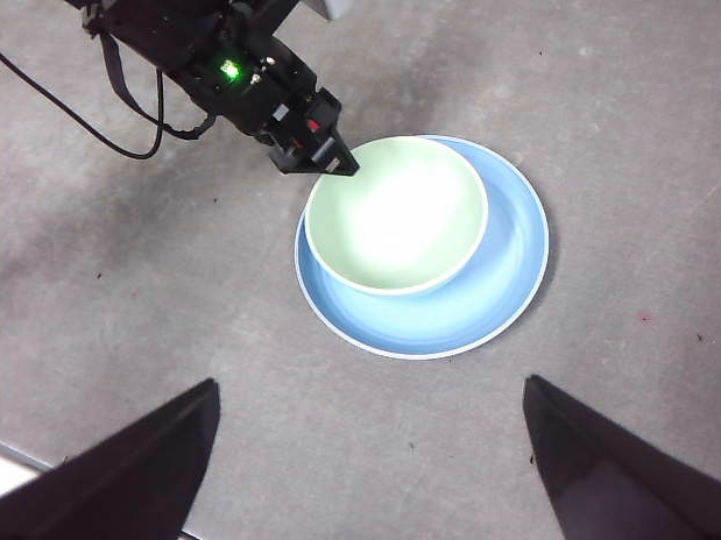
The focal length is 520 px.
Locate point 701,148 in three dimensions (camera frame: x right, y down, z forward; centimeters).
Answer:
(28.6, -10.2, 43.6)

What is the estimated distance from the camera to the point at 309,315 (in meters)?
0.428

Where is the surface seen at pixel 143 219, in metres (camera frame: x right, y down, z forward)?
(-0.202, -0.047, 0.497)

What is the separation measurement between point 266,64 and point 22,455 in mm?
355

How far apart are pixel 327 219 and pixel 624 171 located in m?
0.253

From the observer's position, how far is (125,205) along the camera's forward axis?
0.508 m

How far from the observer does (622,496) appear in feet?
0.269

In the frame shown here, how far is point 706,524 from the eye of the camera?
0.066 meters

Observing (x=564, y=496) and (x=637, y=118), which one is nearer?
(x=564, y=496)

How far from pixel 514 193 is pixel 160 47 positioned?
0.280m

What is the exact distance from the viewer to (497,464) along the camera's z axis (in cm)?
35.7

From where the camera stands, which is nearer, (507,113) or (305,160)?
(305,160)

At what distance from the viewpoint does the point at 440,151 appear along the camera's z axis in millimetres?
411

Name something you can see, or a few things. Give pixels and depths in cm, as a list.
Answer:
- plate [507,282]: 40.9 cm
- bowl [397,212]: 43.9 cm

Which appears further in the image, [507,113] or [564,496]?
[507,113]

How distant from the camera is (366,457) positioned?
1.225 feet

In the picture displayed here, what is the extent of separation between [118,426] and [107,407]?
0.062 feet

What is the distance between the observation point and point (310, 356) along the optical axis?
16.25 inches
